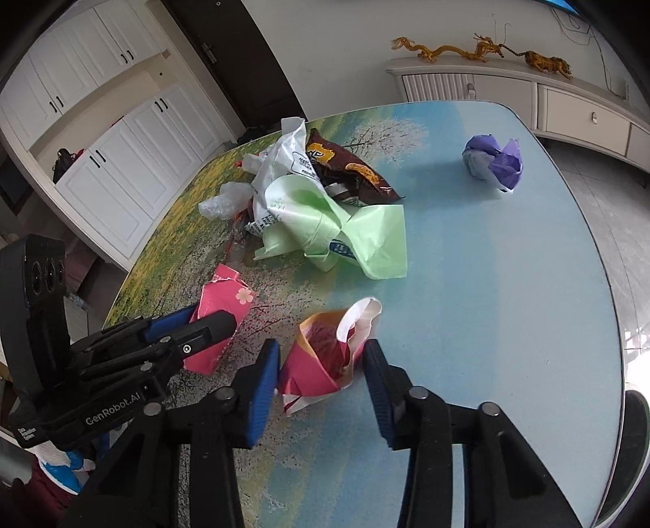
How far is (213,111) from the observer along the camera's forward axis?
1712 millimetres

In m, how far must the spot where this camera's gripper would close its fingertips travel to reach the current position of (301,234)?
0.063

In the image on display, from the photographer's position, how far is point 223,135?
1.949m

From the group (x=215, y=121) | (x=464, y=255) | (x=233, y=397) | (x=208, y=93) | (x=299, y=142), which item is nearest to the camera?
(x=233, y=397)

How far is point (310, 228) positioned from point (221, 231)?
0.169 meters

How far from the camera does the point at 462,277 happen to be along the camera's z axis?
128 mm

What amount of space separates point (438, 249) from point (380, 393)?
10.0cm

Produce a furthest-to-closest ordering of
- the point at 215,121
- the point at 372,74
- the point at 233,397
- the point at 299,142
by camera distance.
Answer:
the point at 215,121
the point at 372,74
the point at 299,142
the point at 233,397

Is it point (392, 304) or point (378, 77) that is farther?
point (378, 77)

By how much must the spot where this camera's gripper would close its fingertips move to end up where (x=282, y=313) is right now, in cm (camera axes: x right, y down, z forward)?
(-2.7, -1.6, 3.6)

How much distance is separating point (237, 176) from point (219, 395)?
1.100 ft

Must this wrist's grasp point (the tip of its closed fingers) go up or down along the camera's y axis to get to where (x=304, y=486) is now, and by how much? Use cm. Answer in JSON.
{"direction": "down", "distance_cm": 6.9}

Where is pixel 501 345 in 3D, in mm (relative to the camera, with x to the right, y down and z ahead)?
(92, 32, 100)

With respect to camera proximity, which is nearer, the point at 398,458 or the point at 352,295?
the point at 398,458

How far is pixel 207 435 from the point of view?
58mm

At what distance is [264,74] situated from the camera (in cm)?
148.8

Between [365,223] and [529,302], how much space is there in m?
0.109

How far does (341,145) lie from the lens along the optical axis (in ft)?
0.870

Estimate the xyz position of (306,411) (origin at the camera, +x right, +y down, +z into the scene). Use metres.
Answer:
(-0.007, 0.069, 0.122)

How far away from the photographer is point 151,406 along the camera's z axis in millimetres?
64

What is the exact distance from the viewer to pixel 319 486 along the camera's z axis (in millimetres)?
96

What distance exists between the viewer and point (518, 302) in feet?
0.347

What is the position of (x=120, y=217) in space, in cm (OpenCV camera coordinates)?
(-140.7, -46.2, 129.2)

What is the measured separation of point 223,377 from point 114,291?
2104mm

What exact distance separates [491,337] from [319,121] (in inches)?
15.02

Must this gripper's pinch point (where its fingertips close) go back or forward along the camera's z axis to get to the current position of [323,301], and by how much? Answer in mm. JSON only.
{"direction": "forward", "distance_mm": 28}

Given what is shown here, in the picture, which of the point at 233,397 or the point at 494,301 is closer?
the point at 233,397
